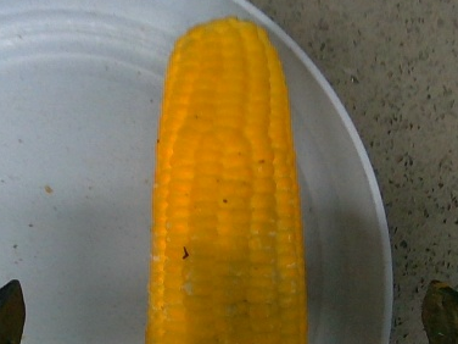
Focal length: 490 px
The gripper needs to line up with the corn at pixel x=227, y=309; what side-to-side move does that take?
6 mm to the right or so.
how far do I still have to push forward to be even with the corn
18 mm more.
